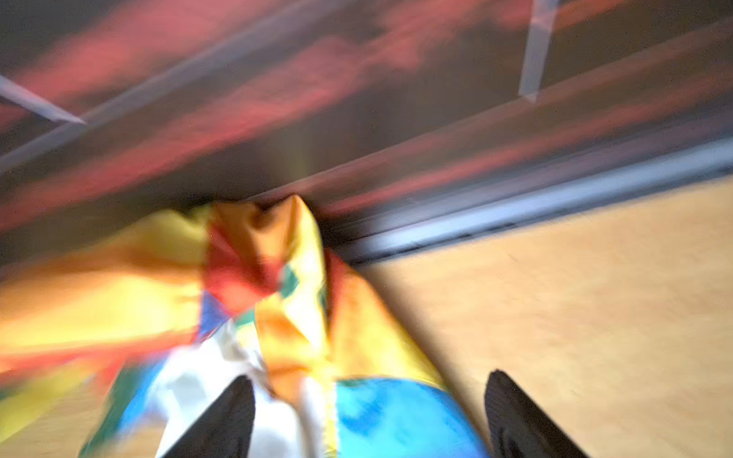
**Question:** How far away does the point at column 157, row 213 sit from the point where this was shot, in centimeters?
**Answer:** 24.3 cm

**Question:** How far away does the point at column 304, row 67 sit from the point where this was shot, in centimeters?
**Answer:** 14.8 cm

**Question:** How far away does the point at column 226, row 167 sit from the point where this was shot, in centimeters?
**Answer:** 20.5 cm

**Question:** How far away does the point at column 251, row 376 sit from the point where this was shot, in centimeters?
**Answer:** 30.5 cm

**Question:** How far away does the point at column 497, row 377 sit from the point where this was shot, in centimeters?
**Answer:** 9.0 cm

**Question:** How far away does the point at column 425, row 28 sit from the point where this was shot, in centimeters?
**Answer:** 14.2 cm

